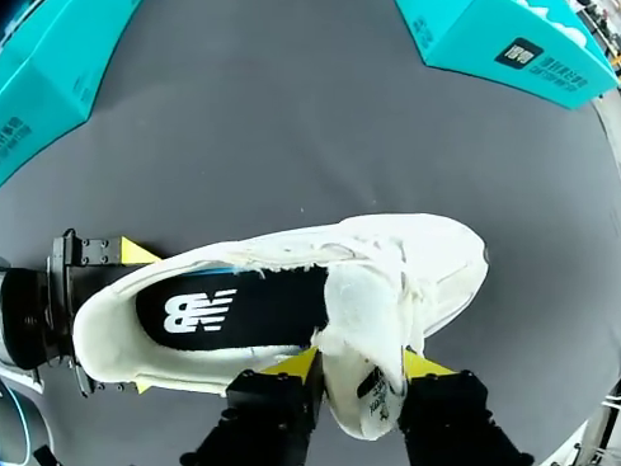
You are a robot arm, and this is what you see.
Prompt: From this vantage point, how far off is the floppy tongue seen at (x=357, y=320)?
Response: I'd say 10.7 cm.

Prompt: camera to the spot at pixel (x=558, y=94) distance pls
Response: Roughly 25.4 cm.

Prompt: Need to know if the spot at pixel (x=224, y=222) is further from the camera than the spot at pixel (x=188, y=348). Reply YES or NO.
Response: YES

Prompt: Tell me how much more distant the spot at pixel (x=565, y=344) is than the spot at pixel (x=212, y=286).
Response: Roughly 5.5 cm farther from the camera.

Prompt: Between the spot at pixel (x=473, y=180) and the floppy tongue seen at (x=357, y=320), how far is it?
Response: Approximately 22.1 cm.

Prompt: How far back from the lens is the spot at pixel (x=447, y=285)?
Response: The depth is 16.4 cm.

